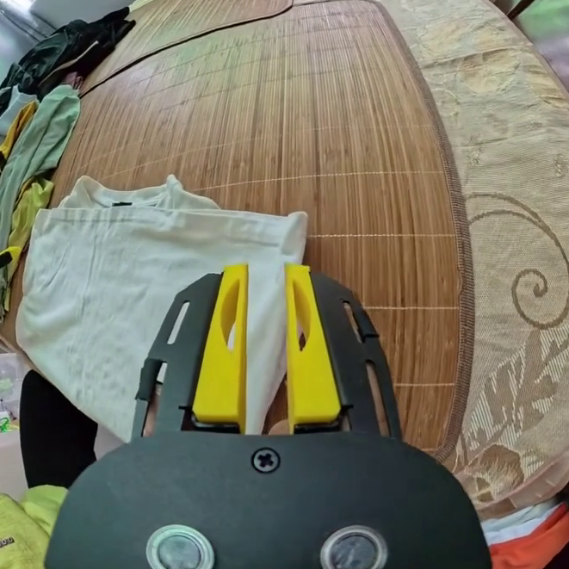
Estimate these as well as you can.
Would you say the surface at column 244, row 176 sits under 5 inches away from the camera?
No
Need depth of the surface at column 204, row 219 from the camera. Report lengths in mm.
Roughly 236 millimetres
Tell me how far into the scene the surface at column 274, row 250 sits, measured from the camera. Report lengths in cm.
Roughly 22.7 centimetres
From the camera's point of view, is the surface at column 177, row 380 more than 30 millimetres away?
Yes
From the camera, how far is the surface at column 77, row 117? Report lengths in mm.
Roughly 379 millimetres
